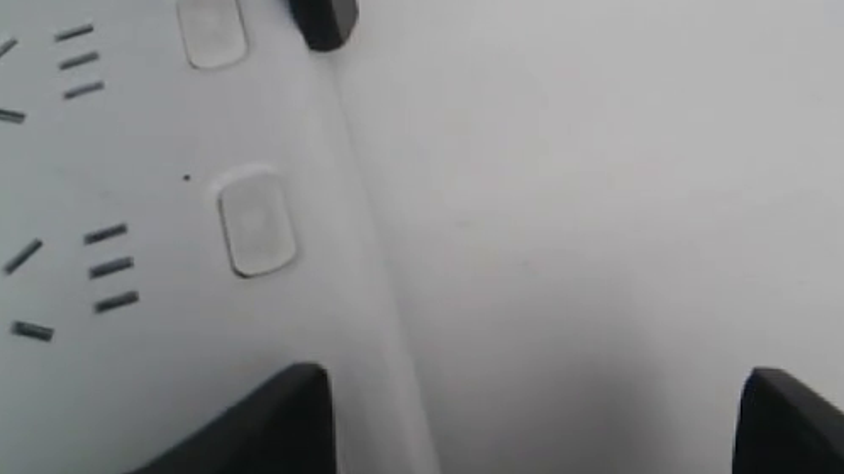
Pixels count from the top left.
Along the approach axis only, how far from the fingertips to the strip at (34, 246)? It's 36 mm.
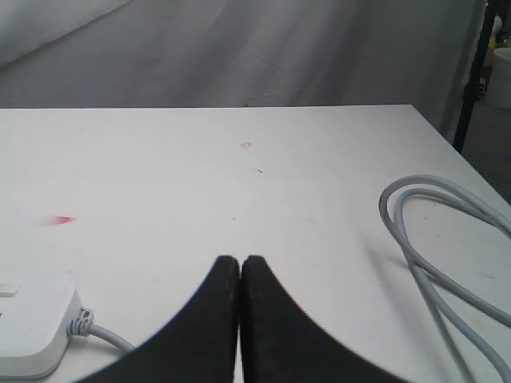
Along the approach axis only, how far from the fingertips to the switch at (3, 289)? It's 171 mm.
